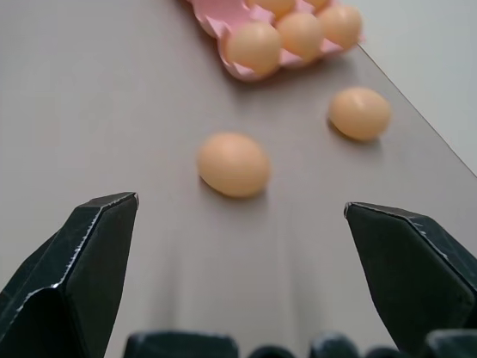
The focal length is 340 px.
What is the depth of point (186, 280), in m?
0.203
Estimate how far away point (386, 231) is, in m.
0.082
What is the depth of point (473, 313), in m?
0.058
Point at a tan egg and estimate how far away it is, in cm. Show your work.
Location: (361, 112)
Endpoints: (333, 99), (387, 126)
Size in the image = √((387 − 333)² + (126 − 99)²) = 60 px
Actual size ≈ 4.6 cm
Depth = focal length × actual size ÷ size in the image = 340 × 4.6 ÷ 60 = 26.1 cm
